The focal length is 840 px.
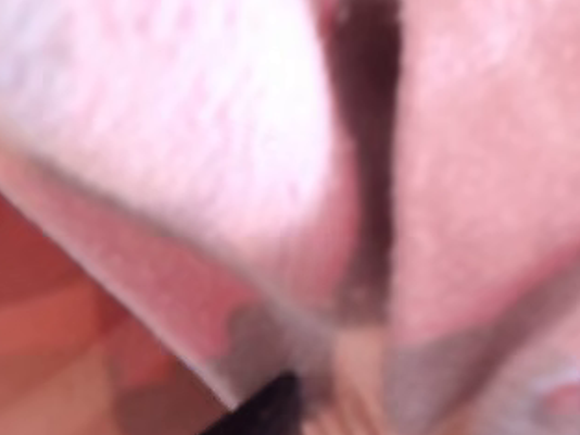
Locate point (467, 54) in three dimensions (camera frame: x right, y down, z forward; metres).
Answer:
(0.022, -0.020, 0.101)

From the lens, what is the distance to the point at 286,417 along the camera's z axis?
0.399 feet

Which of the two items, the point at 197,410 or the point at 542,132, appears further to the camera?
the point at 197,410

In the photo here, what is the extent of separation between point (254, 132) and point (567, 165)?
0.040m

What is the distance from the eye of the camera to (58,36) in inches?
3.48

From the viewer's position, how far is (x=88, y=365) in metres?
0.129

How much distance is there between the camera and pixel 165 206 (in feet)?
0.327

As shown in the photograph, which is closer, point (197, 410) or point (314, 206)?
point (314, 206)

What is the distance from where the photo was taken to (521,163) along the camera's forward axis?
0.104 metres

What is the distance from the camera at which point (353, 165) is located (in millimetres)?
106

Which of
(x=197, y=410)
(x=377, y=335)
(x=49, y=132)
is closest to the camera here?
(x=49, y=132)

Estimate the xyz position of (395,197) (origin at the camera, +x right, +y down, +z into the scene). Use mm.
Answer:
(13, -3, 105)

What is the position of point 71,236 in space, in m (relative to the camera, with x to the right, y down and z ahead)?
(-0.027, 0.002, 0.109)

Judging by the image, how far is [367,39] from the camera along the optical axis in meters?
0.105

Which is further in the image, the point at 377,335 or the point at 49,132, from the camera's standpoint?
the point at 377,335

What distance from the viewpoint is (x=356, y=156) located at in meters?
0.106

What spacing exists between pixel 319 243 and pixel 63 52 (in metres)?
0.038

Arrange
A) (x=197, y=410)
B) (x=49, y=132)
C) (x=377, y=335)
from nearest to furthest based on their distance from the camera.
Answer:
(x=49, y=132) < (x=377, y=335) < (x=197, y=410)

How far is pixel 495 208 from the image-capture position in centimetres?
10.4

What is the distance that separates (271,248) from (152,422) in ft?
0.144

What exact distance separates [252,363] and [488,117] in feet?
0.156

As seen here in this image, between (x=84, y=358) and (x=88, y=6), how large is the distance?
2.28 inches

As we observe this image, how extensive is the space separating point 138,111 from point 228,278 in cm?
2.9
